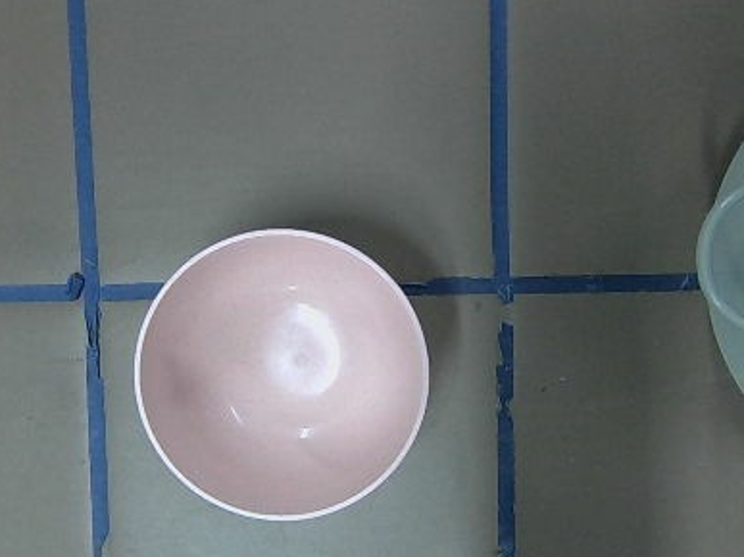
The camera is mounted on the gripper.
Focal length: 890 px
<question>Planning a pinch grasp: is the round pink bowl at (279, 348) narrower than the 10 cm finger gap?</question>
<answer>No.</answer>
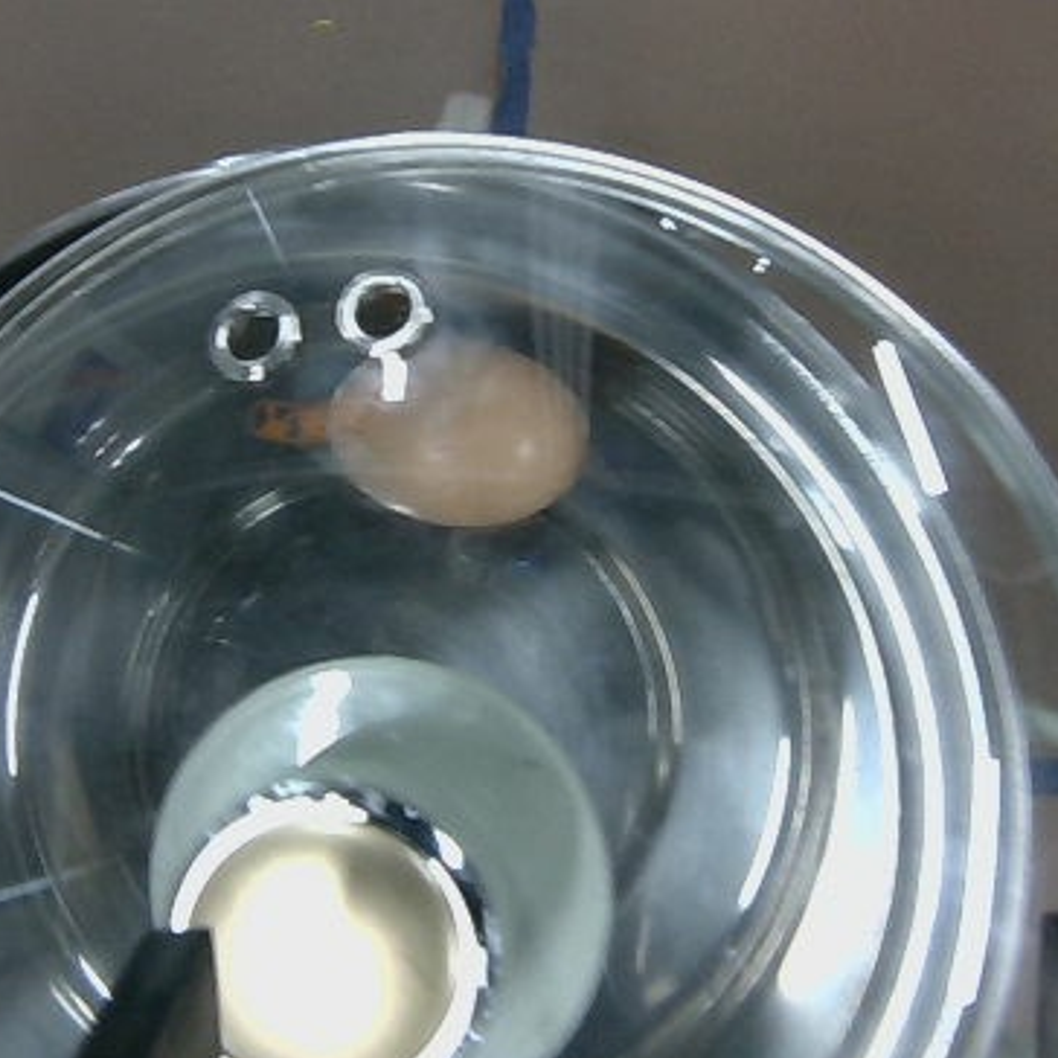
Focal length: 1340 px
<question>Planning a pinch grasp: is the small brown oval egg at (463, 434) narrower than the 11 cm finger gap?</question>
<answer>Yes.</answer>
